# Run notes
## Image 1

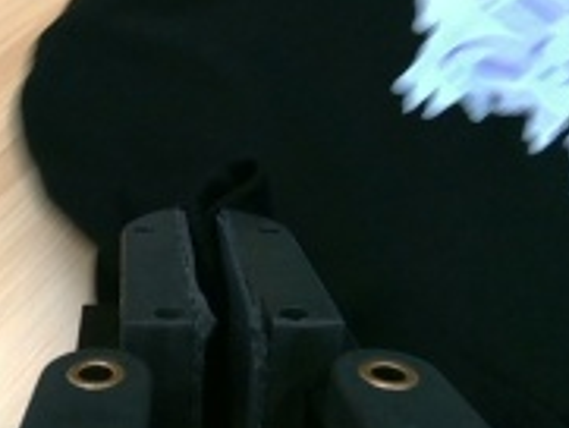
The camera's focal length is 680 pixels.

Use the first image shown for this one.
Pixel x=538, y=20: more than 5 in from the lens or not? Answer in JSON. {"value": true}
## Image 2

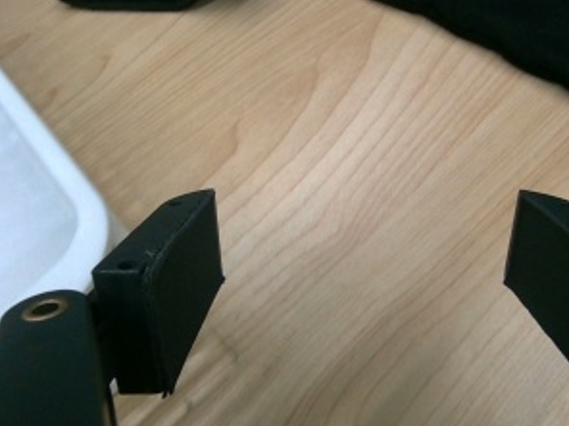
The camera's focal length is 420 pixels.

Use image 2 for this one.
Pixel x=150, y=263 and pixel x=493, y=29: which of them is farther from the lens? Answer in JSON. {"value": "pixel x=493, y=29"}
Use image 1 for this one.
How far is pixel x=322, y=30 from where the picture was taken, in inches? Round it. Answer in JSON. {"value_in": 9}
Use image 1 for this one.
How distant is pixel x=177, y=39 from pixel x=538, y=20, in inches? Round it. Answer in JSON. {"value_in": 4}
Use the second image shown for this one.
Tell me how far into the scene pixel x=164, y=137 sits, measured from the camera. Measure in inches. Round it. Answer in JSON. {"value_in": 8}
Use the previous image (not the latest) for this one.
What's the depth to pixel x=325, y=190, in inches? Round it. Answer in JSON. {"value_in": 8}
